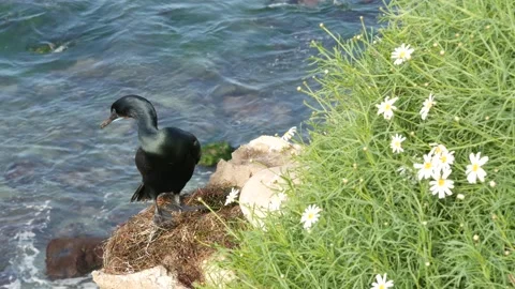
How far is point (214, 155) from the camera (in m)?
9.320
